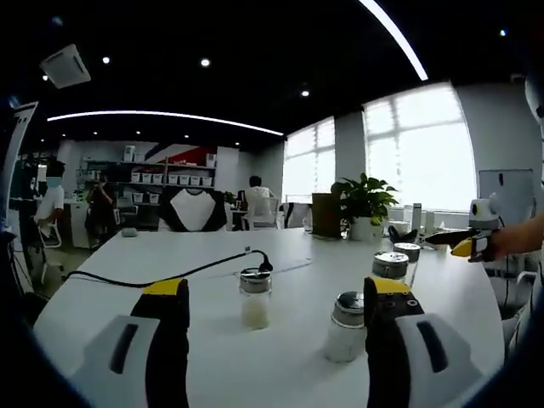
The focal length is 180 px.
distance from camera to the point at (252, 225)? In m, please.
Roughly 2.67 m.
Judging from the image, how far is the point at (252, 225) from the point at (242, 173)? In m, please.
roughly 3.13 m
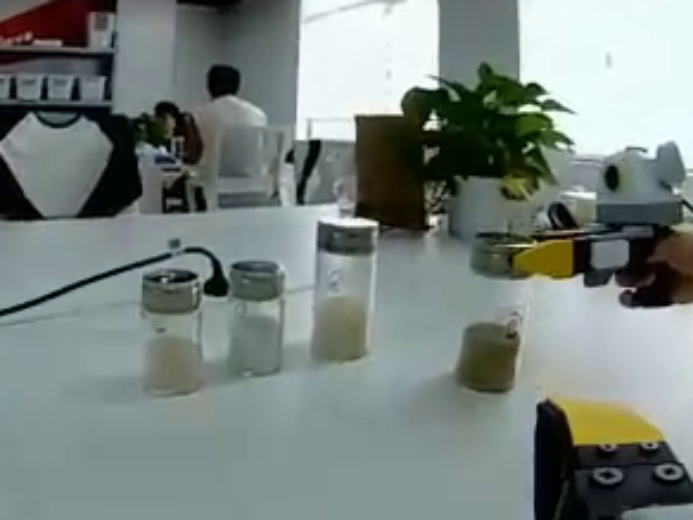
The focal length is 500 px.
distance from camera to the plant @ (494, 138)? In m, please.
Roughly 0.96 m.
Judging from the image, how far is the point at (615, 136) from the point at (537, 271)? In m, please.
roughly 2.35 m
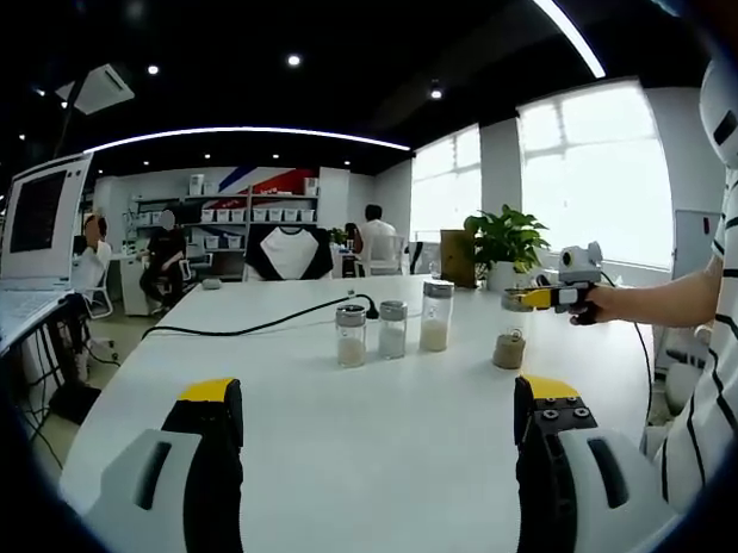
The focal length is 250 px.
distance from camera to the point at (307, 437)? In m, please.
Roughly 0.21 m.
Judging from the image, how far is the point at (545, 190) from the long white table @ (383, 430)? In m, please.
roughly 2.82 m
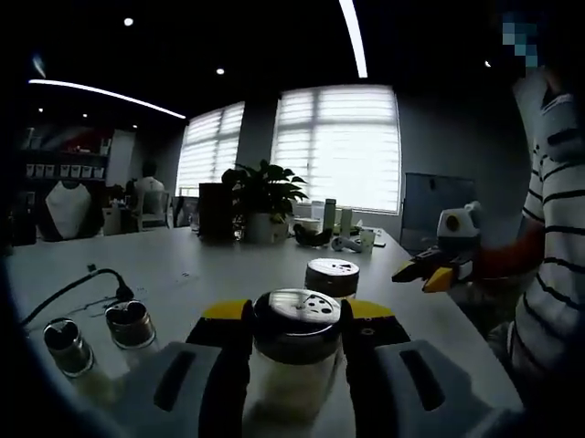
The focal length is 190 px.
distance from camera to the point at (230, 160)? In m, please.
Roughly 3.02 m.
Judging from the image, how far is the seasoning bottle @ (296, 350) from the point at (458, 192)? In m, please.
roughly 2.29 m
